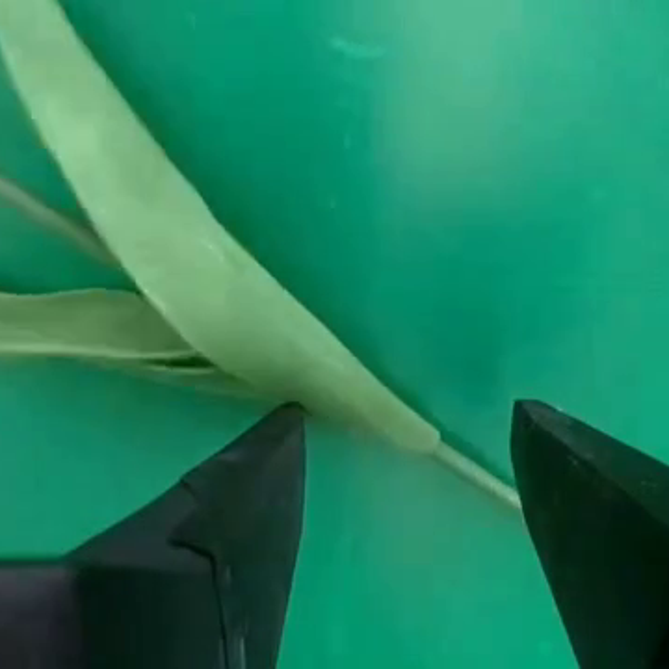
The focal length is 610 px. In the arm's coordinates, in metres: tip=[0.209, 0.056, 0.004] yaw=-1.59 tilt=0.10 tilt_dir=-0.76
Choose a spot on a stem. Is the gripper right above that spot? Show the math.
Stem: pixel (478, 476)
Going straight down, the gripper lands at: (389, 412)
Error right in the picture ≈ 0.020 m
Error up in the picture ≈ -0.018 m
Picture right, in the arm's axes = (cos(yaw), sin(yaw)) = (cos(-1.59), sin(-1.59)) = (-0.019, -1.000)
Picture up, in the arm's axes = (-sin(yaw), cos(yaw)) = (1.000, -0.019)
Move = error right × picture right + error up × picture up = 0.020 × (-0.019, -1.000) + (-0.018) × (1.000, -0.019) = (-0.018, -0.020) m
Goal = tip + move = (0.209, 0.056) + (-0.018, -0.020) = (0.191, 0.036) m
Length of the move = √((-0.018)² + (-0.020)²) = 0.027 m
Lined up (within 0.02 m)? 0.027 ≥ 0.02, so no
